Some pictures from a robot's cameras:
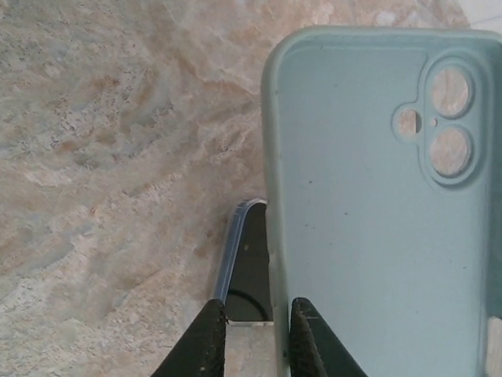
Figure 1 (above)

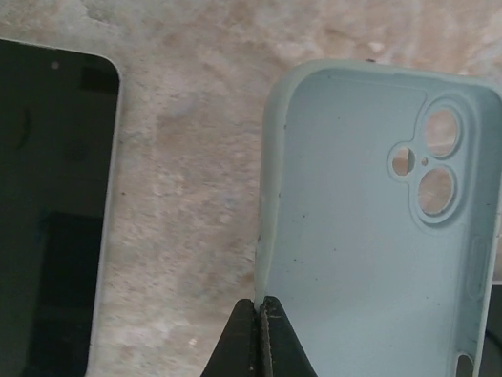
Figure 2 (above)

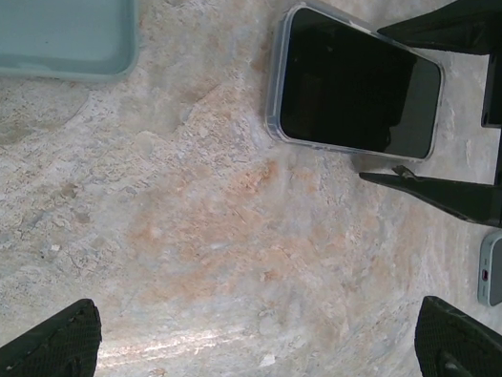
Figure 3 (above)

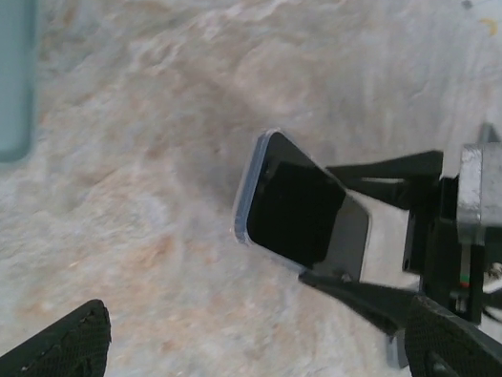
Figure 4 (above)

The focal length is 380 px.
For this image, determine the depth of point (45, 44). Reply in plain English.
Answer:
Depth: 0.198 meters.
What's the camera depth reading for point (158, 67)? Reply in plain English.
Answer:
0.240 meters.
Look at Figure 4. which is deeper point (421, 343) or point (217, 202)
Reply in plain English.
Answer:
Point (217, 202), by depth.
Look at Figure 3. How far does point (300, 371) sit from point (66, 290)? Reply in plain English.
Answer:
That's roughly 0.161 meters.
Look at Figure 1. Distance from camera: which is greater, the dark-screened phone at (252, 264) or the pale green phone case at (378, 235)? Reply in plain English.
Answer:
The dark-screened phone is further away.
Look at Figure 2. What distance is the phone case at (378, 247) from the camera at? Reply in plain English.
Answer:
The phone case at (378, 247) sits about 0.118 meters away.
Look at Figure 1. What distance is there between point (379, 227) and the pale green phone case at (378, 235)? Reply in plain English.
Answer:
My estimate is 0.003 meters.
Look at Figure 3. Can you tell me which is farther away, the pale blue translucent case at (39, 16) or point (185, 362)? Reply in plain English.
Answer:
Point (185, 362) is farther.
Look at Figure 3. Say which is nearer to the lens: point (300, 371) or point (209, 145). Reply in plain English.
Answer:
Pretty sure it's point (209, 145).
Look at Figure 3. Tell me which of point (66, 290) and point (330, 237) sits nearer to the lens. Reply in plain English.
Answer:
It's point (66, 290).
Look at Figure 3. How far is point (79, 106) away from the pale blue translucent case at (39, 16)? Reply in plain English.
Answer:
The distance is about 0.037 meters.
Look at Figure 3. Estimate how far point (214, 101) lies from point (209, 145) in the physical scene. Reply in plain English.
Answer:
Roughly 0.022 meters.
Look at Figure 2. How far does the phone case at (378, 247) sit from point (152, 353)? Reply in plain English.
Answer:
Roughly 0.117 meters in a straight line.
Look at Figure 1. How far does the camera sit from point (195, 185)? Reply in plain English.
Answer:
Roughly 0.205 meters from the viewpoint.
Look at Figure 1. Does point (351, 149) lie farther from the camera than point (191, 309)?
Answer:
No
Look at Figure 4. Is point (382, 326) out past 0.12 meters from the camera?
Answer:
Yes
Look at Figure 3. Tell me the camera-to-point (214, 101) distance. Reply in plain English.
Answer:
That's 0.191 meters.
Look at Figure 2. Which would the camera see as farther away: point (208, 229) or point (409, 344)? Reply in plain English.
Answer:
Point (208, 229) is the farther one.
